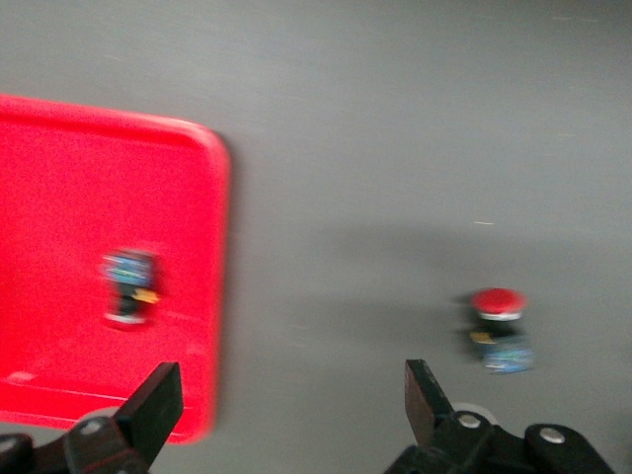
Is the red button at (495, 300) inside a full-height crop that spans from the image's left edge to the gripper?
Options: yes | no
no
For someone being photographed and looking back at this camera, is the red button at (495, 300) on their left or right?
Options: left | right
left
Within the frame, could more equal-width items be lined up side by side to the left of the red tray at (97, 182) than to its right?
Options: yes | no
no
